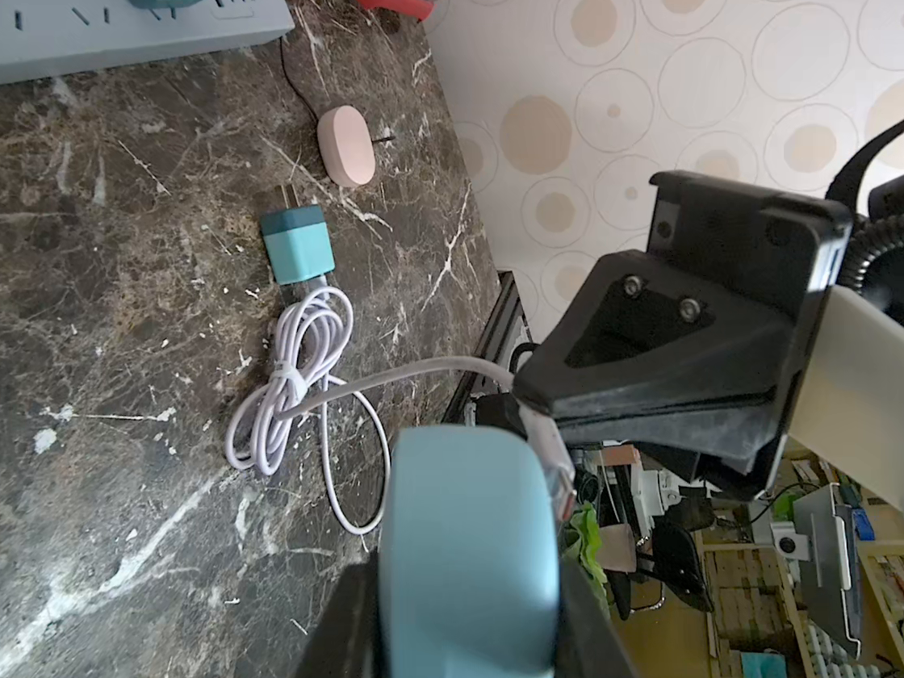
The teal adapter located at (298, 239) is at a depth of 35.3 cm.
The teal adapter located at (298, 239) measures 4.1 cm across.
